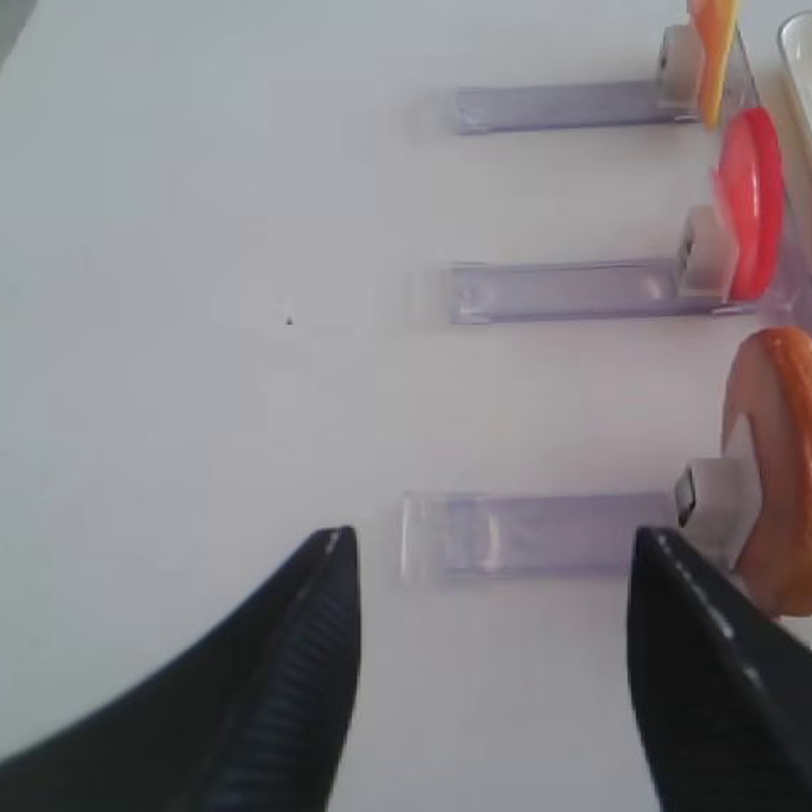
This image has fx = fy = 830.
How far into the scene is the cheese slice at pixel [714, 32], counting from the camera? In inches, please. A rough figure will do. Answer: approx. 16 inches
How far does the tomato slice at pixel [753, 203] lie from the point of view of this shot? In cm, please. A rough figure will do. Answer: approx. 34 centimeters
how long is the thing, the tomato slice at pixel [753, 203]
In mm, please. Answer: approx. 81 millimeters
